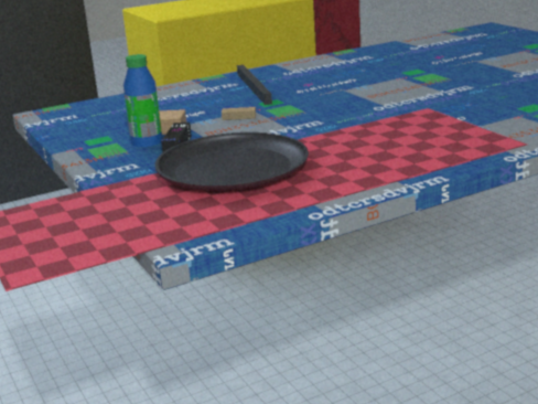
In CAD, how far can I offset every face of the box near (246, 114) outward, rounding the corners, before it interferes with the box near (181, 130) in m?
approx. 0.085 metres
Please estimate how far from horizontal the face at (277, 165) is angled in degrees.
approx. 0°
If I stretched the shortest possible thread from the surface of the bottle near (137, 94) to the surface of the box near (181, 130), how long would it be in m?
approx. 0.016 metres
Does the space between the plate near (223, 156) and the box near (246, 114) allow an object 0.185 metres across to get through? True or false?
false
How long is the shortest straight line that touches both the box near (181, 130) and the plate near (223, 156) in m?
approx. 0.006 metres
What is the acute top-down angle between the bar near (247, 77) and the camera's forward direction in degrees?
approx. 12°
